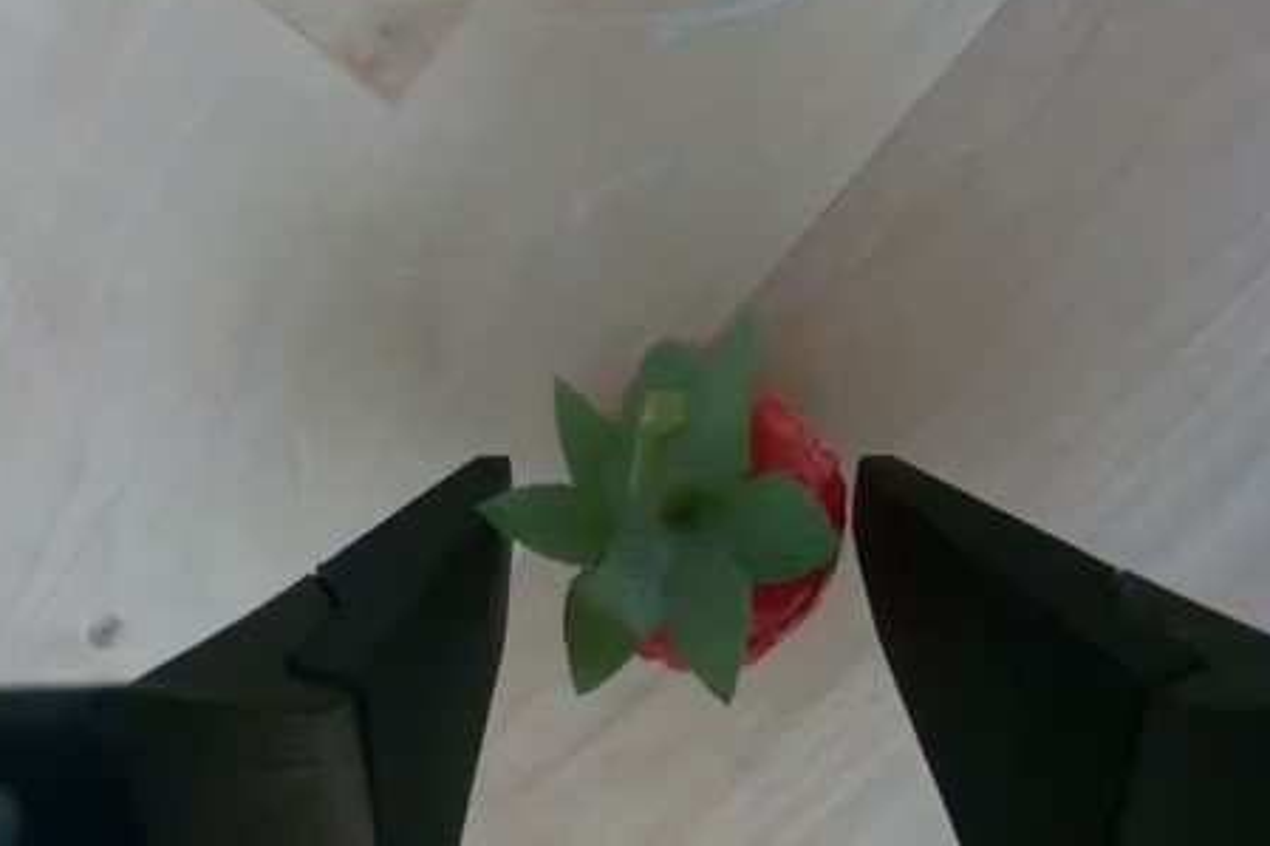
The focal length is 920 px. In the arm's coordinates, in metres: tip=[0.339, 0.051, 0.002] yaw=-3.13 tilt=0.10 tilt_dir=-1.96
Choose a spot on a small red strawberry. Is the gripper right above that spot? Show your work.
Small red strawberry: pixel (691, 544)
Going straight down, the gripper lands at: (691, 506)
Offset right in the picture ≈ -0.002 m
Offset up in the picture ≈ 0.004 m
Picture right, in the arm's axes = (cos(yaw), sin(yaw)) = (cos(-3.13), sin(-3.13)) = (-1.000, -0.012)
Picture up, in the arm's axes = (-sin(yaw), cos(yaw)) = (0.012, -1.000)
Move = offset right × picture right + offset up × picture up = -0.002 × (-1.000, -0.012) + 0.004 × (0.012, -1.000) = (0.002, -0.004) m
Target = tip + move = (0.339, 0.051) + (0.002, -0.004) = (0.341, 0.047) m
Distance to move = √(0.002² + (-0.004)²) = 0.004 m
Lined up (within 0.02 m)? 0.004 < 0.02, so yes
